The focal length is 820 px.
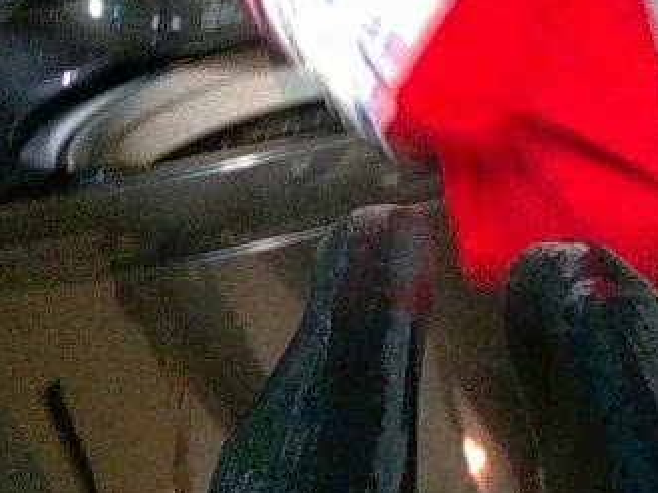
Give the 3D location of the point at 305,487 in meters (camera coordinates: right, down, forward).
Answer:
(-0.002, 0.018, 0.061)

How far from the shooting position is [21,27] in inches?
36.44

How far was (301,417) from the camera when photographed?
6.5cm

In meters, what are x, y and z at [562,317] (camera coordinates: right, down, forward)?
(0.023, 0.007, 0.078)

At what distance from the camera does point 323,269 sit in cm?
8.9

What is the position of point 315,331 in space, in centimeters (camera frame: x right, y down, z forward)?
(-0.1, 0.8, 7.5)

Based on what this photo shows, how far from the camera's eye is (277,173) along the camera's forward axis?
46.1 centimetres

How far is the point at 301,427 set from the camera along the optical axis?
2.55 inches

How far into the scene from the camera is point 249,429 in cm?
6.8

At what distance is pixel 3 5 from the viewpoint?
37.14 inches

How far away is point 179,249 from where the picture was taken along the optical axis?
1.654 feet

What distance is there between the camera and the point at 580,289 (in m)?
0.079
